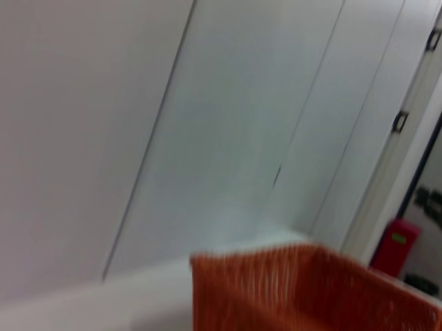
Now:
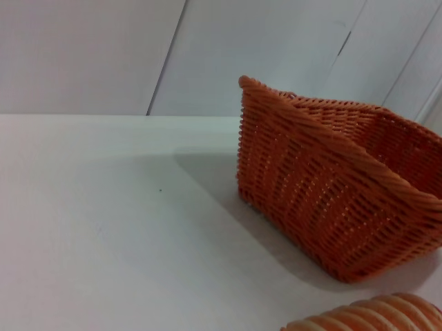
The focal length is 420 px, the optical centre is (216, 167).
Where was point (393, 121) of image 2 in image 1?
[327, 260]
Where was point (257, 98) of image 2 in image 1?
[206, 286]
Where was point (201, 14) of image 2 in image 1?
[148, 191]
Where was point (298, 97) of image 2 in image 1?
[241, 257]
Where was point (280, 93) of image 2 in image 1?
[226, 260]
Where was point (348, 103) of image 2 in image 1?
[286, 249]
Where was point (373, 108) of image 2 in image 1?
[308, 249]
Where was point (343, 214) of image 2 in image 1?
out of view
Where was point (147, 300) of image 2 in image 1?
out of view
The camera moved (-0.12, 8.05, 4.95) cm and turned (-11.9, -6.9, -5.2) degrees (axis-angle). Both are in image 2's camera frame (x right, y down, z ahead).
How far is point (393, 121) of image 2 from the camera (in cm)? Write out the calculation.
Match in image 1: (327, 260)
Lens distortion: small
Corrected for the turn = (327, 260) rotated by (11.9, 6.9, 5.2) degrees = (374, 185)
Disparity in y = 185 - 121 = 64 px
Pixels from centre = 185 - 167 = 18 px
Depth = (focal length * move down - pixels from centre * move ahead) / disparity = (420 * 8.05 - 18 * 4.95) / 64 = (3381 - 89.1) / 64 = 3291.9 / 64 = 51.4 cm
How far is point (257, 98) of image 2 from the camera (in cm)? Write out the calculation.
Match in image 1: (206, 286)
Lens distortion: small
Corrected for the turn = (206, 286) rotated by (11.9, 6.9, 5.2) degrees = (250, 197)
Disparity in y = 197 - 98 = 99 px
Pixels from centre = 197 - 167 = 30 px
Depth = (focal length * move down - pixels from centre * move ahead) / disparity = (420 * 8.05 - 30 * 4.95) / 99 = (3381 - 148.5) / 99 = 3232.5 / 99 = 32.7 cm
